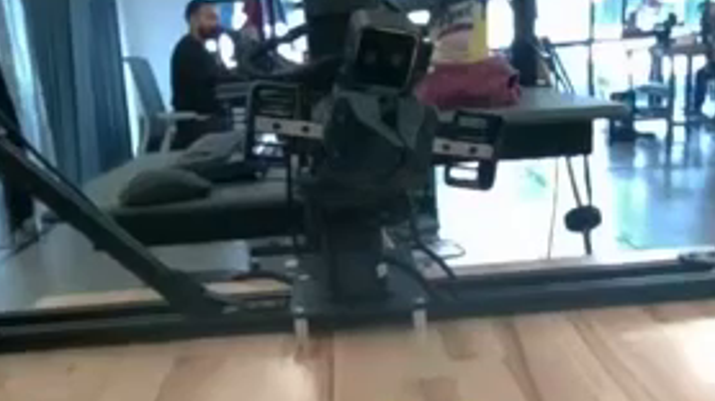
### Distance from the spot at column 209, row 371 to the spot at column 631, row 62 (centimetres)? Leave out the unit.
444.2

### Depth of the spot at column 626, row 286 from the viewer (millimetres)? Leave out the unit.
769

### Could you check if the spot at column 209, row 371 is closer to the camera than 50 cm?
No.

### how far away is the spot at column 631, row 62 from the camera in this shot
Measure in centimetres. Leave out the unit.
471.8

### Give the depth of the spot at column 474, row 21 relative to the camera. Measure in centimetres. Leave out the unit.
137.1

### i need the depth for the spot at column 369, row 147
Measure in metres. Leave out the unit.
0.574

